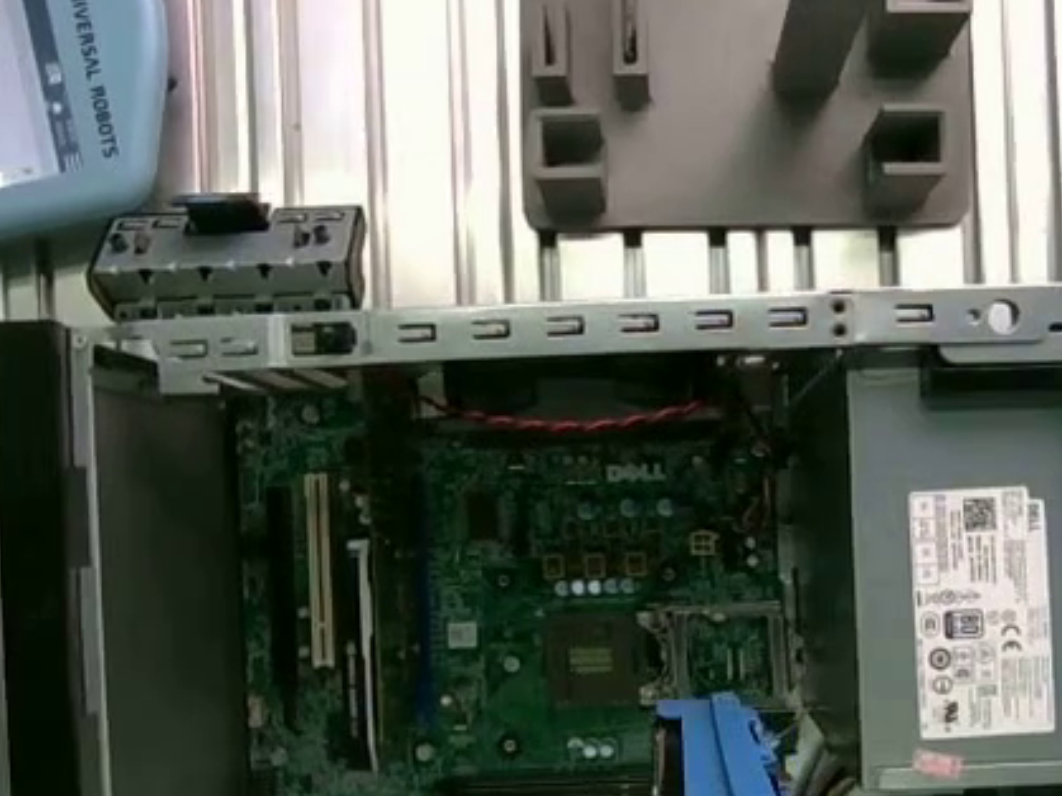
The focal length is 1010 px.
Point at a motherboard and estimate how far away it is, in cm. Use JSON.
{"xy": [475, 599], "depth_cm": 45.4}
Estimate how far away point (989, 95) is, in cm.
46.9
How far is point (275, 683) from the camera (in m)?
0.450
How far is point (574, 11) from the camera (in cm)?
45.7
